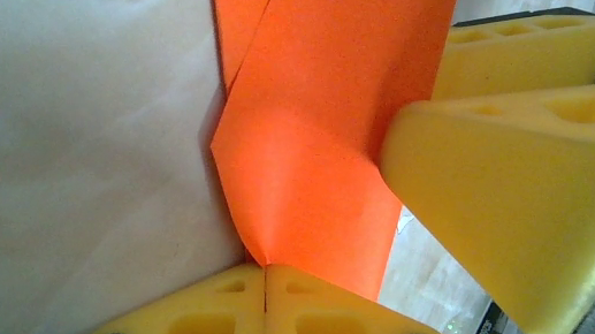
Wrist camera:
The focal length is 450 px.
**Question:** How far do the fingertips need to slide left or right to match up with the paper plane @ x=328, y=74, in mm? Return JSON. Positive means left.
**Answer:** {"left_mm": -11}

